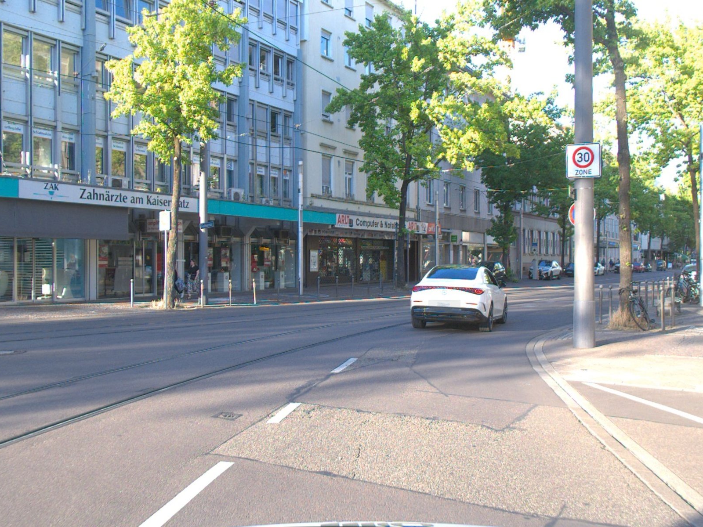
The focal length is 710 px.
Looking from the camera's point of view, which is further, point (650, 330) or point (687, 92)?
point (687, 92)

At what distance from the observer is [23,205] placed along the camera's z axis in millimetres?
22148

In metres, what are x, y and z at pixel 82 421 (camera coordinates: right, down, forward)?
(-2.58, 1.45, 6.77)

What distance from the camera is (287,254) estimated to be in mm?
39312

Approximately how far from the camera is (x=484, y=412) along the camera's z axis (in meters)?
7.46

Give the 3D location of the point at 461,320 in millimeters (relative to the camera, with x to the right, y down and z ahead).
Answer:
(2347, 1159, 15162)

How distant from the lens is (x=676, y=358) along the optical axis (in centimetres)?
1124

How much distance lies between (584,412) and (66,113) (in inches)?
953

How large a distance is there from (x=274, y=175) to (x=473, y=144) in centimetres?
1071

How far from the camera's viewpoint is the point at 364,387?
8923mm

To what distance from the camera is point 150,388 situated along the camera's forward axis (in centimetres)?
853

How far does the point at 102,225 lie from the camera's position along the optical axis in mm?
24807

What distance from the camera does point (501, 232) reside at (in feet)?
184

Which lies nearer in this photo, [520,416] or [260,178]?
[520,416]

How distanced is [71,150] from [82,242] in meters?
4.59

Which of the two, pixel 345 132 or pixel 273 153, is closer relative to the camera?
pixel 273 153

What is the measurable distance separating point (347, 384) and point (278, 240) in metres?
28.6

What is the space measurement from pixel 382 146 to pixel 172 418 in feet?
108

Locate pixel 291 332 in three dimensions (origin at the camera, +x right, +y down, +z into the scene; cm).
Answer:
(-130, 143, 1540)

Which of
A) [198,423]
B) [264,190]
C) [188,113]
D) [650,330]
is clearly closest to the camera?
[198,423]

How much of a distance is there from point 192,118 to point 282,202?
1405 centimetres

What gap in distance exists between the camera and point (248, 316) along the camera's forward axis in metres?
20.3

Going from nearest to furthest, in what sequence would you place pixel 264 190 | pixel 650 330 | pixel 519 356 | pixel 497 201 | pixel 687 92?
pixel 519 356, pixel 650 330, pixel 687 92, pixel 264 190, pixel 497 201
